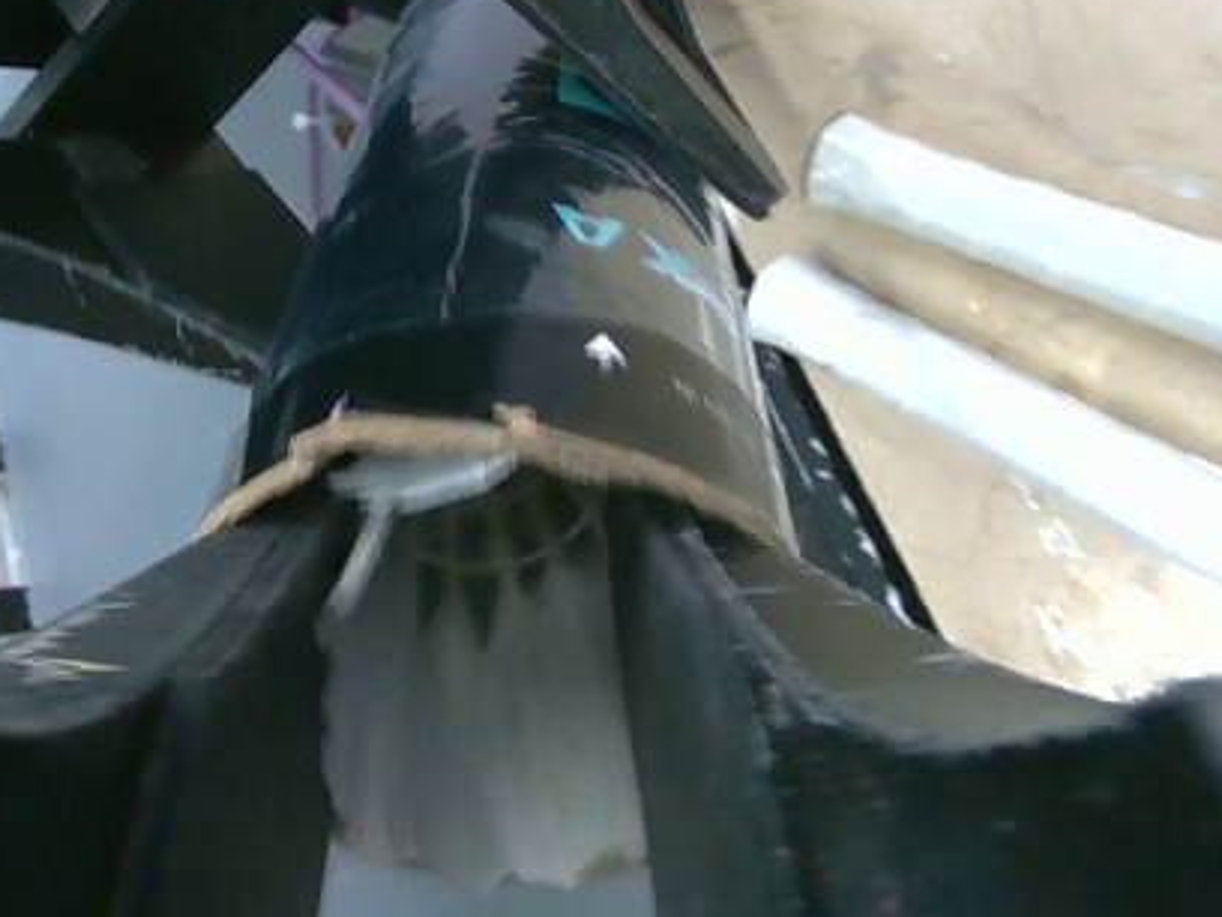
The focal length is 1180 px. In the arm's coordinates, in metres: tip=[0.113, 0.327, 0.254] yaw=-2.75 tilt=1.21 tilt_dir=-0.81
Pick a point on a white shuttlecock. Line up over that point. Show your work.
White shuttlecock: at (480, 765)
Where the gripper would land: (1066, 494)
Offset right in the picture ≈ 0.011 m (as if seen from straight overhead; perspective puts the point's pixel left of the landing spot)
Offset up in the picture ≈ -0.035 m
Picture right, in the arm's axes = (cos(yaw), sin(yaw)) = (cos(-2.75), sin(-2.75)) = (-0.924, -0.382)
Picture up, in the arm's axes = (-sin(yaw), cos(yaw)) = (0.382, -0.924)
Move = offset right × picture right + offset up × picture up = 0.011 × (-0.924, -0.382) + (-0.035) × (0.382, -0.924) = (-0.024, 0.028) m
New position = tip + move = (0.113, 0.327) + (-0.024, 0.028) = (0.089, 0.355) m
Distance to move = √((-0.024)² + 0.028²) = 0.037 m
Lined up before the move (within 0.02 m)? 0.037 ≥ 0.02, so no
